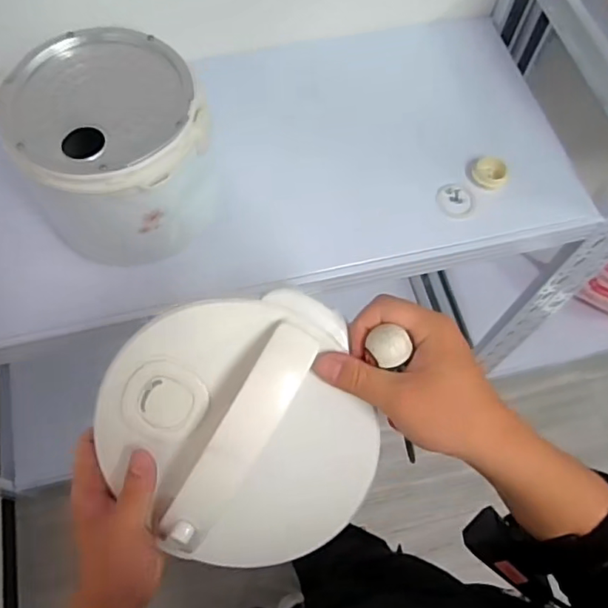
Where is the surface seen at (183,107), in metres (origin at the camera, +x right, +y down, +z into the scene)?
(-0.122, -0.198, 0.563)

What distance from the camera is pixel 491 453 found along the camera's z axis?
0.36 m

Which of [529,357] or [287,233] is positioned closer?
[287,233]

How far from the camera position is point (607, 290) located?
1415 millimetres

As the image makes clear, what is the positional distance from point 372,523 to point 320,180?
0.93 meters

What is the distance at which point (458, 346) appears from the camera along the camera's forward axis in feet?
1.20

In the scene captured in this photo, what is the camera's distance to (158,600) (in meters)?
1.44

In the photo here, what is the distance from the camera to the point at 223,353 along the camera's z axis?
15.09 inches

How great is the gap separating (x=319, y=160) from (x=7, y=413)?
3.431 feet

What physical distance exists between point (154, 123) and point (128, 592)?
1.371ft

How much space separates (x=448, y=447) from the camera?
363 millimetres

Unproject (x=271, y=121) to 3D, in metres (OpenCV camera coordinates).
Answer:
(-0.046, -0.259, 0.793)

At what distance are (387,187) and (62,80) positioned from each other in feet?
1.54

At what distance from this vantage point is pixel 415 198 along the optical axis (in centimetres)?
84.4

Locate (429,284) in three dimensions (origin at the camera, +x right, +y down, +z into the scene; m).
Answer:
(0.356, -0.056, 1.583)

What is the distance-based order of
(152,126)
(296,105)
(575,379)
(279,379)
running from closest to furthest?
(279,379), (152,126), (296,105), (575,379)

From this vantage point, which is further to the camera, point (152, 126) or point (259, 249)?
point (259, 249)

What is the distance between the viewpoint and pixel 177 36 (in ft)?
2.72

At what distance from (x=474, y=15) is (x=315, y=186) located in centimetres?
38.5

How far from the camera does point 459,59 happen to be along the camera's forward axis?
848 mm

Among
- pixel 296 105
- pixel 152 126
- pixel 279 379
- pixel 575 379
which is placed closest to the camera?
pixel 279 379

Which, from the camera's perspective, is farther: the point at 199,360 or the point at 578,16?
the point at 578,16

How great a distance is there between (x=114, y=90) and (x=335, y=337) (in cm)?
36.7
